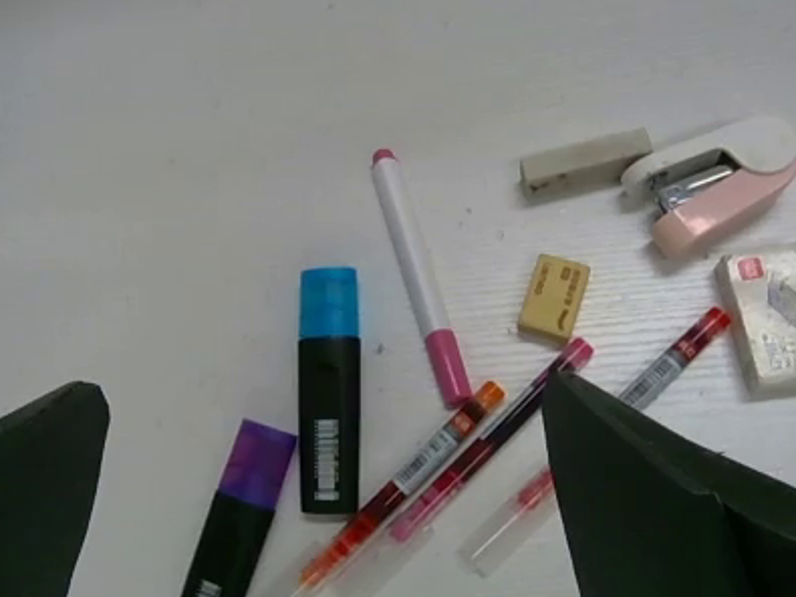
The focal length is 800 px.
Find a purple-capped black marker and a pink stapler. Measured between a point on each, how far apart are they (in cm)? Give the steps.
Purple-capped black marker: at (240, 513), depth ≈ 32.4 cm
Pink stapler: at (712, 180), depth ≈ 31.9 cm
Offset across the image ≈ 23.3 cm
Depth offset = 32.4 − 31.9 = 0.5 cm
Total distance = √(offset across the image² + depth offset²) = √(23.3² + 0.5²) = 23.3 cm
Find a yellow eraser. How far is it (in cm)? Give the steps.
Location: (559, 281)
Opposite edges: (543, 335), (564, 259)
Size in the image = √((564 − 543)² + (335 − 259)²) = 79 px
Physical size ≈ 3.3 cm
Depth = focal length × physical size ÷ size in the image = 800 × 3.3 ÷ 79 = 33.4 cm
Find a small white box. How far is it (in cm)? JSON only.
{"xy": [786, 351], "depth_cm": 29.9}
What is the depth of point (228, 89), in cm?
41.1
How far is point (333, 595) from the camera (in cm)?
32.0
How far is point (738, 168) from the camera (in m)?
0.318
